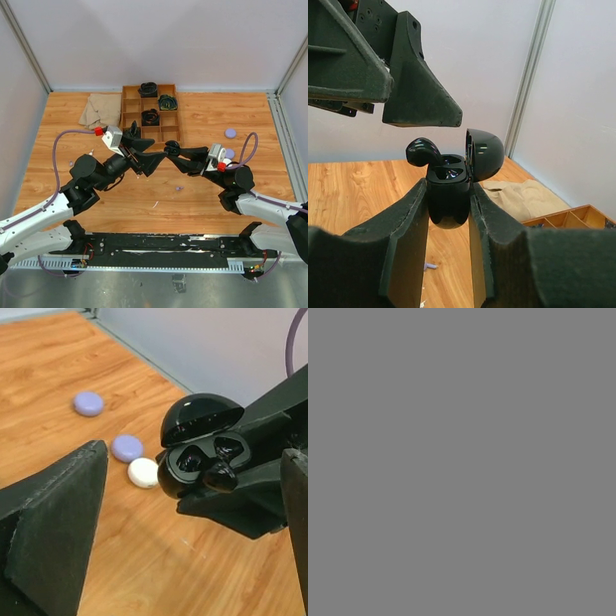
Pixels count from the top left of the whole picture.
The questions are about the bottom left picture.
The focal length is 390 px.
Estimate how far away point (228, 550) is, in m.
0.535
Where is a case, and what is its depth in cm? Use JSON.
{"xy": [172, 474], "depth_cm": 17.6}
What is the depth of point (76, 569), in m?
0.119
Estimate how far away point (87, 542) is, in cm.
12.9
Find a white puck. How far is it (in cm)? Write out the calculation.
Position in the image: (144, 472)
Edge pixels: (143, 457), (143, 488)
Apparent size = 488 - 457 = 31 px
Physical size ~ 4.6 cm
Depth = focal length * physical size / apparent size = 390 * 4.6 / 31 = 57.9 cm
